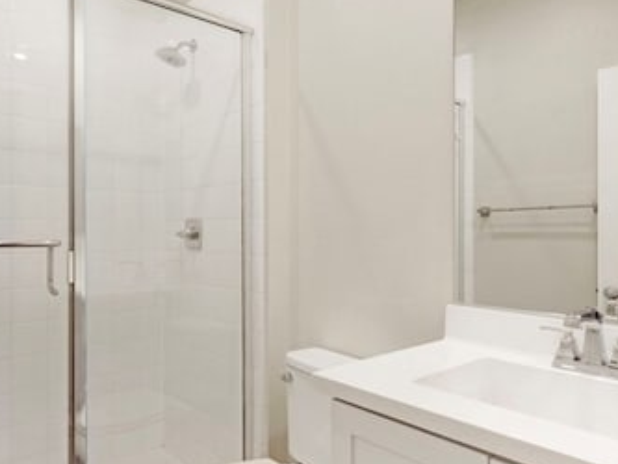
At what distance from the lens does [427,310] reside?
1.52 m

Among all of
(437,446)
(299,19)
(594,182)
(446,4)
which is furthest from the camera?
(299,19)

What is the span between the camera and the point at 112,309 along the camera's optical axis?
6.41 ft

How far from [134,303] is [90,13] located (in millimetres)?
1142

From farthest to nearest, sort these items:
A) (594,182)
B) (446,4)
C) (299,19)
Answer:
(299,19)
(446,4)
(594,182)

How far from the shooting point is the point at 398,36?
1.59 m

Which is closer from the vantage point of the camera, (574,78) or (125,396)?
(574,78)

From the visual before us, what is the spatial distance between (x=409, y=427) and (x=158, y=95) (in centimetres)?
176

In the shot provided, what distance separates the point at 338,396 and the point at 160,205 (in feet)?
4.59

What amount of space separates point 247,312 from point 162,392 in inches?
23.6

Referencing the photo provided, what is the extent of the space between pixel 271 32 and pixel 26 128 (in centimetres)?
111

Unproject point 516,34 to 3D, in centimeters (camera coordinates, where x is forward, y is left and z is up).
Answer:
(136, -54, 52)

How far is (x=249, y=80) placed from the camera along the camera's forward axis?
1985 mm

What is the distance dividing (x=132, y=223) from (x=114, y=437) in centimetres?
87

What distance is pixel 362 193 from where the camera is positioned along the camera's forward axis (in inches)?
66.8

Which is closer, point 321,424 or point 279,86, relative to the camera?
point 321,424

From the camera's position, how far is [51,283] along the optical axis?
5.73 ft

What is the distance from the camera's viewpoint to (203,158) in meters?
2.10

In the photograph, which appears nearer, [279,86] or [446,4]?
[446,4]

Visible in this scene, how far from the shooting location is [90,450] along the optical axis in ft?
5.83

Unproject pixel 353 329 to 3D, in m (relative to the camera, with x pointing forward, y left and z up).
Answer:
(1.73, -0.14, -0.33)

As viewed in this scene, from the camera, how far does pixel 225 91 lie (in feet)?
6.71

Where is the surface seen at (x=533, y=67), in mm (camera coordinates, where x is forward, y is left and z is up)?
(1339, -574, 427)
